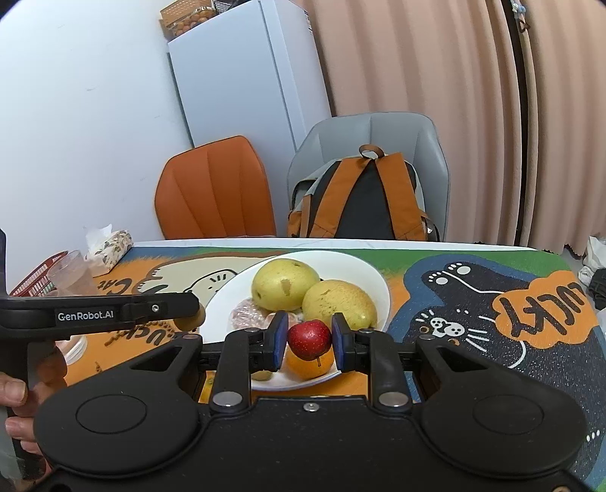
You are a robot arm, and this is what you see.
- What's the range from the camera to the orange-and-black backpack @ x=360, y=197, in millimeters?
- I'd say 670 mm.
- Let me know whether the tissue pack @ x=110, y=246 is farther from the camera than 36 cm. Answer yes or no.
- Yes
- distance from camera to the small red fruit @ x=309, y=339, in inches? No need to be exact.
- The small red fruit @ x=309, y=339 sits about 5 in away.
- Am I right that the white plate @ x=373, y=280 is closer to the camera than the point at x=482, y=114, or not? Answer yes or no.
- Yes
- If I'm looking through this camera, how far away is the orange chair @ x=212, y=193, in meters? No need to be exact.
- The camera is 1.08 m from the orange chair @ x=212, y=193.
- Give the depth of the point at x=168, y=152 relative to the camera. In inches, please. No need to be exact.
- I'd say 42 in.
